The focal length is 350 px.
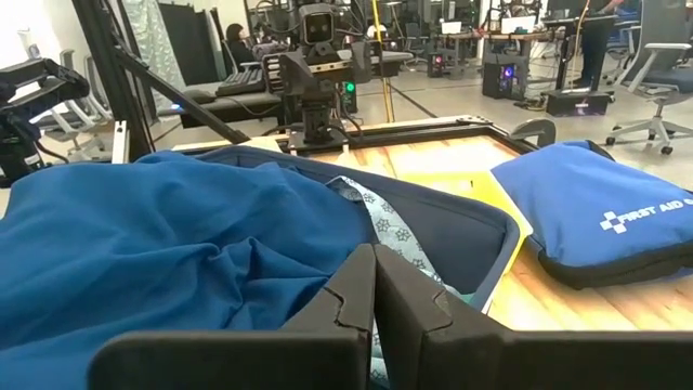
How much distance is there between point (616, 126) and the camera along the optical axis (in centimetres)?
329.1

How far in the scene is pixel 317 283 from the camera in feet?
0.624

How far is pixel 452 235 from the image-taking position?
21.1 centimetres

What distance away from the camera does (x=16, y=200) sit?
0.582ft

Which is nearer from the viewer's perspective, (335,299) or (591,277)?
(335,299)

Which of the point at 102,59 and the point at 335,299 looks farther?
the point at 102,59

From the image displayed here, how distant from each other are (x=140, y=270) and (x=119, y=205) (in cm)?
4.5

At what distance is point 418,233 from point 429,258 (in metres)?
0.017

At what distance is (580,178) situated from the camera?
365 millimetres

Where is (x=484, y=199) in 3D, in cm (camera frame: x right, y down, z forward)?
(15.7, 0.3, 38.9)

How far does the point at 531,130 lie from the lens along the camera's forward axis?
25.66 inches

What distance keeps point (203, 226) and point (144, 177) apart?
0.146 feet

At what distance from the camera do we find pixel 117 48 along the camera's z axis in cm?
60.8

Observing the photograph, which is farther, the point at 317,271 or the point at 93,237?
the point at 317,271

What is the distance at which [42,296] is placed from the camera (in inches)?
5.33

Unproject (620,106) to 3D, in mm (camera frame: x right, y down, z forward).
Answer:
(3094, -1004, 3853)

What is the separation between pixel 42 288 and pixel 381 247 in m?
0.135
